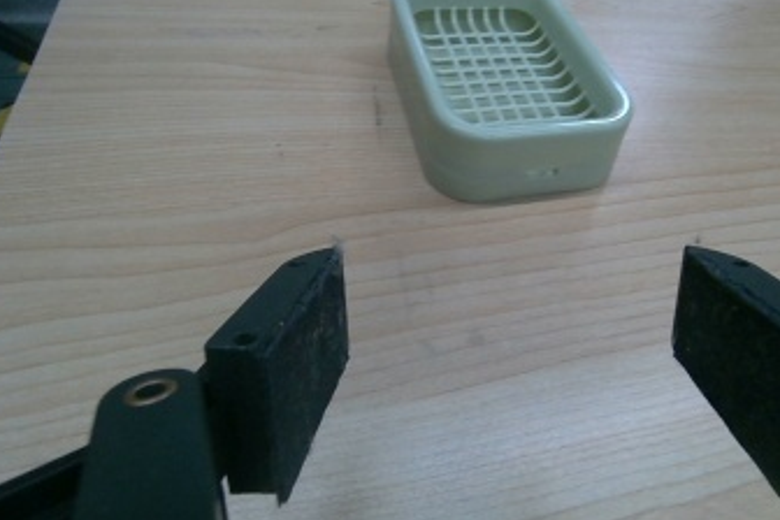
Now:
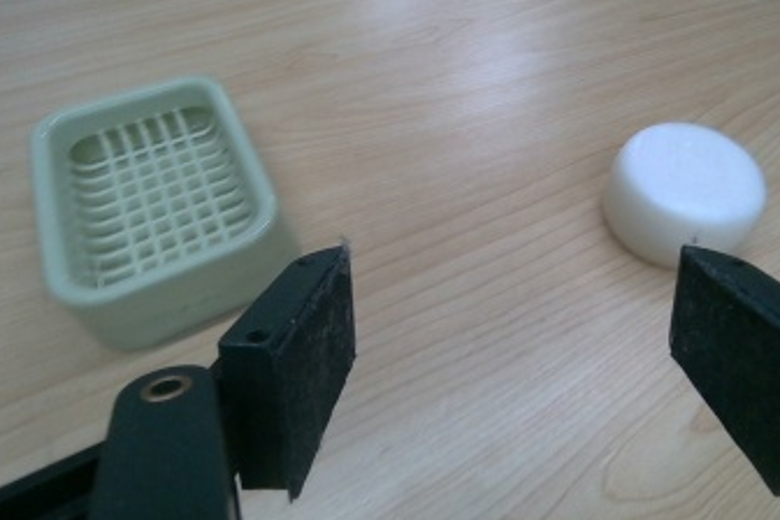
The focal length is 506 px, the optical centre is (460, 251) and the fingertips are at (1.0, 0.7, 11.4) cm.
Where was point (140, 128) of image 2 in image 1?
[468, 16]
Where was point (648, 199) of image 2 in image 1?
out of view
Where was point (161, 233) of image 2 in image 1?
[501, 105]
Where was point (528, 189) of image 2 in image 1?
out of view
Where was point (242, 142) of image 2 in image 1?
[586, 44]
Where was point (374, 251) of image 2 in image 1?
[680, 180]
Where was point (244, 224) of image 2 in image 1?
[577, 117]
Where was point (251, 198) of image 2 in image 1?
[594, 95]
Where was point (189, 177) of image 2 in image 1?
[518, 67]
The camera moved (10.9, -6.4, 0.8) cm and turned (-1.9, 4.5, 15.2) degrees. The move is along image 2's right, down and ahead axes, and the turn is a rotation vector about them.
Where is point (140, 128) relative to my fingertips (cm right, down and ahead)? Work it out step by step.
In image 1: (468, 16)
Lens distortion: small
Corrected for the turn = (468, 16) rotated by (1.9, -4.5, -15.2) degrees = (363, 5)
Shift in x = 363 - 140 = 223 px
Pixels from centre = 363 - 460 = -97 px
Depth = (focal length * move right - pixels from centre * move ahead) / shift = (506 * 10.9 - (-97) * 0.8) / 223 = (5515.4 - (-77.6)) / 223 = 5593 / 223 = 25.1 cm
Right of the camera = (x - centre x) * depth / focal length = (140 - 460) * 25.1 / 506 = -15.9 cm
Down from the camera = (y - centre y) * depth / focal length = (128 - 251) * 25.1 / 506 = -6.1 cm
Offset = (right, down, depth) - fingertips = (-15.9, -6.1, 25.1) - (1.0, 0.7, 11.4) = (-16.9, -6.8, 13.7) cm
Between the fingers? no
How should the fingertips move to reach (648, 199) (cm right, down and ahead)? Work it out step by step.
In image 1: out of view, so can't triangulate
Estimated depth ≈ 20.7 cm
Right of the camera = (x - centre x) * depth / focal length = (648 - 460) * 20.7 / 506 = 7.7 cm
Down from the camera = (y - centre y) * depth / focal length = (199 - 251) * 20.7 / 506 = -2.1 cm
Offset = (right, down, depth) - fingertips = (7.7, -2.1, 20.7) - (1.0, 0.7, 11.4) = (6.7, -2.8, 9.3) cm
Between the fingers? no
